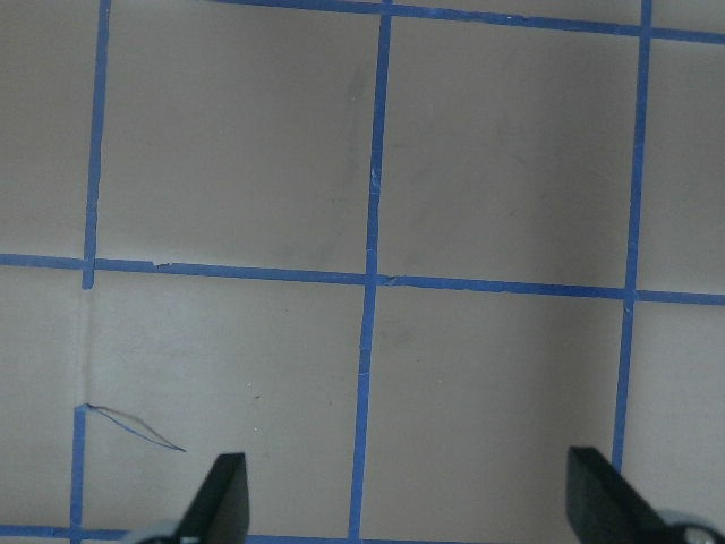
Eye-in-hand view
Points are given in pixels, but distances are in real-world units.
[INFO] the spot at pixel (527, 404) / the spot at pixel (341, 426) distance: 17.1 cm
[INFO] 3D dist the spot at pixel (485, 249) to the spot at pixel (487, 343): 8.5 cm
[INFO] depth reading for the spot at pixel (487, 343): 47.8 cm
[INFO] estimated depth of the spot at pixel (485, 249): 47.6 cm
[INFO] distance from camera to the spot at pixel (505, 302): 47.8 cm
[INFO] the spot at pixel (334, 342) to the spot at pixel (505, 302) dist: 15.9 cm
